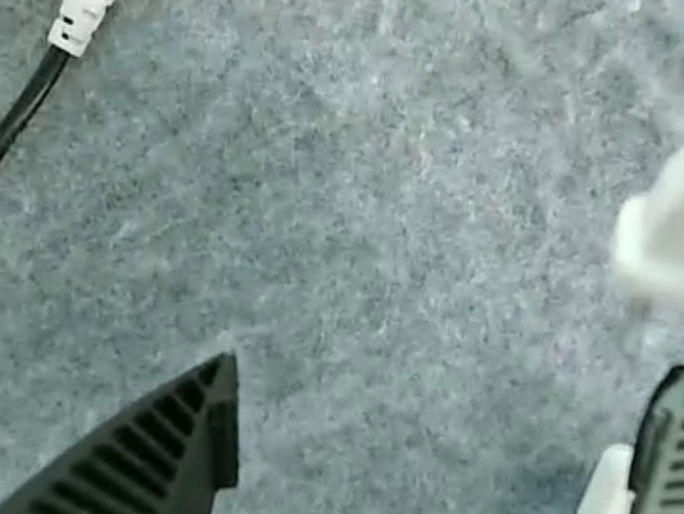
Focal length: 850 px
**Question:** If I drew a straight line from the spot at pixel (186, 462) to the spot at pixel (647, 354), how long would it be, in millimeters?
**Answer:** 125 millimeters

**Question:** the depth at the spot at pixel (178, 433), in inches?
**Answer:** 4.3 inches

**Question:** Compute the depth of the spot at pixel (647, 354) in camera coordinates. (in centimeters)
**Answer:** 19.5 centimeters

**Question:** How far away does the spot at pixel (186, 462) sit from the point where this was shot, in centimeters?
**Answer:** 10.5 centimeters

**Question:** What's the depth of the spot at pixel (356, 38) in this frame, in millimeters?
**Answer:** 205 millimeters

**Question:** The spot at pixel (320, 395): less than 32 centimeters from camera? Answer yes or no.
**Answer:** yes

